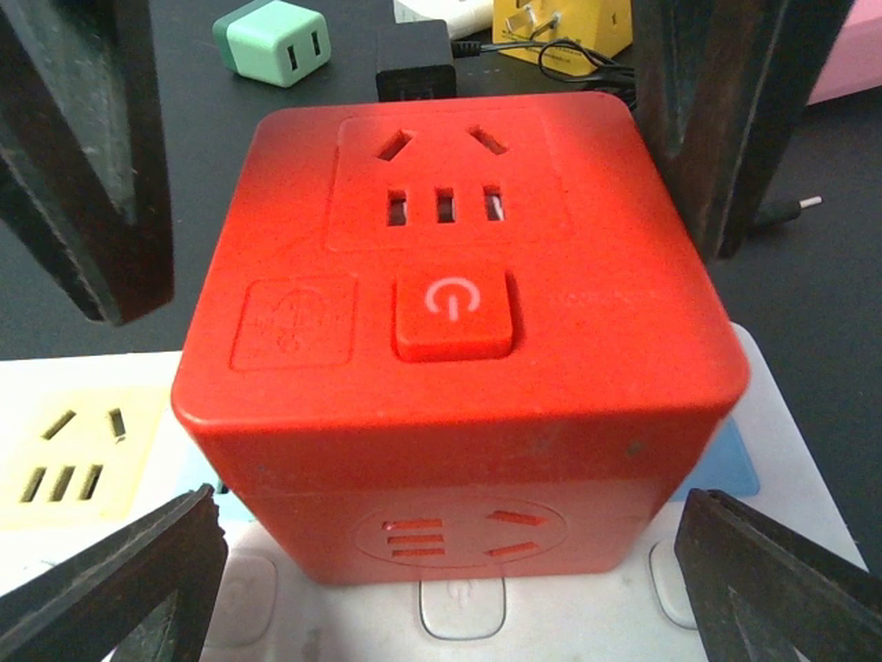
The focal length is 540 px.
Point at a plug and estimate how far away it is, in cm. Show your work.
Pixel: (273, 42)
Opposite edges: (214, 24), (328, 57)
Size in the image = sqrt((328 - 214)^2 + (57 - 24)^2) = 119 px
Physical size: about 5.8 cm
Distance = focal length * physical size / size in the image = 540 * 5.8 / 119 = 26.3 cm
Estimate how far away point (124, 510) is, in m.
0.110
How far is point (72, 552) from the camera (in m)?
0.105
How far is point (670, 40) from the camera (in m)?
0.071
